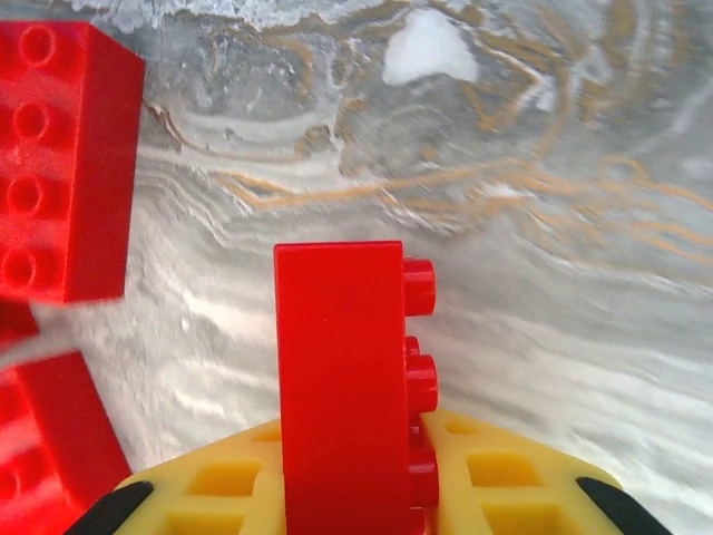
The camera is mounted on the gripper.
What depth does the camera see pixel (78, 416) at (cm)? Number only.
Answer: 10.7
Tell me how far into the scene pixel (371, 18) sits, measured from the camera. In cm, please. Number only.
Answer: 10.3
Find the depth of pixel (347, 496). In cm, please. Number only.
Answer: 6.3
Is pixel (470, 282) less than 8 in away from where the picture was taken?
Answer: Yes
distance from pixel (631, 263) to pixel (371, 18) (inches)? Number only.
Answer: 3.2
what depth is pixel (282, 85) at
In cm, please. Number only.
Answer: 10.7
